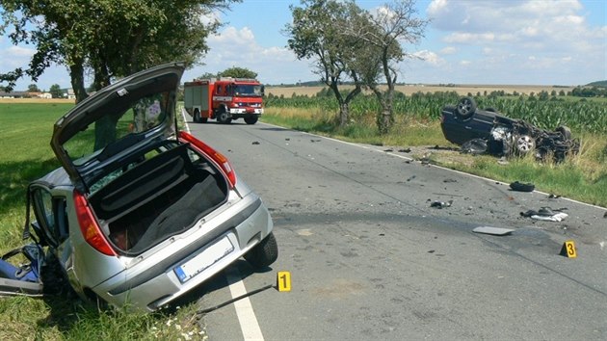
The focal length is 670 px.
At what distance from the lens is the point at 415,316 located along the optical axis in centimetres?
554

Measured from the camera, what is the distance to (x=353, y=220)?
9828mm

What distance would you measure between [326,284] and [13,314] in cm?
287

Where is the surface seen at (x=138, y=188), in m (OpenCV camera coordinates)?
(-1.62, 0.17, 6.62)

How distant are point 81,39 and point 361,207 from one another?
709 centimetres

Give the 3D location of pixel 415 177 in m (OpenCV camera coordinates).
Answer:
(2.44, 0.16, 14.69)

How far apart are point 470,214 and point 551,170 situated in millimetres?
5984

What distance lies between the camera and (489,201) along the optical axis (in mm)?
11727

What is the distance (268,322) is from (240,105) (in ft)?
118

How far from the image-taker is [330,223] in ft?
31.3

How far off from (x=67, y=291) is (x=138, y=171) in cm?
137

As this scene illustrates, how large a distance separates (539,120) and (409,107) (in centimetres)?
998

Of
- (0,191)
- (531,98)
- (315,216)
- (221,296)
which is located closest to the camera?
(221,296)

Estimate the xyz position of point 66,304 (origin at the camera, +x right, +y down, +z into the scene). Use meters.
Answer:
(-2.27, 1.29, 6.48)

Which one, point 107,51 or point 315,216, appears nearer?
point 315,216

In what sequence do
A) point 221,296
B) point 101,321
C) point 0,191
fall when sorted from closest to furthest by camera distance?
point 101,321, point 221,296, point 0,191

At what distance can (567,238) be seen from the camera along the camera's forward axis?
347 inches

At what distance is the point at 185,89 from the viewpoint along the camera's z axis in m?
49.9

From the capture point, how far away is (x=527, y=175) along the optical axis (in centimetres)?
1524

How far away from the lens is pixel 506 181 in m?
14.4

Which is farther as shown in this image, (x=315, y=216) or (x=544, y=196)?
(x=544, y=196)

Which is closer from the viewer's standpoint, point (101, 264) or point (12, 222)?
point (101, 264)

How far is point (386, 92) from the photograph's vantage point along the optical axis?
2864 centimetres
